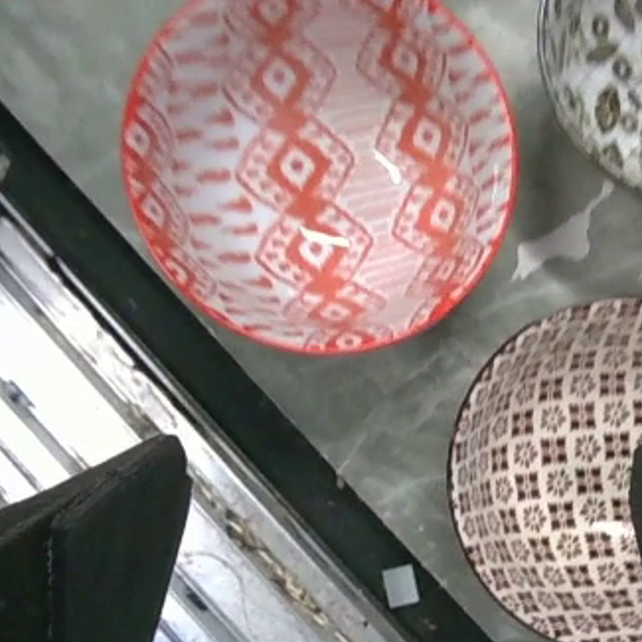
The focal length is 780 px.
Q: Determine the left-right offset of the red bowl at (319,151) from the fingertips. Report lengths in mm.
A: 40 millimetres to the left
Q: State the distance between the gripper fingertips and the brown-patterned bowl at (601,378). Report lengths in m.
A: ~0.156 metres
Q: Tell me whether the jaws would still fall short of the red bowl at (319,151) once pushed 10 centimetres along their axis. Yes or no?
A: yes
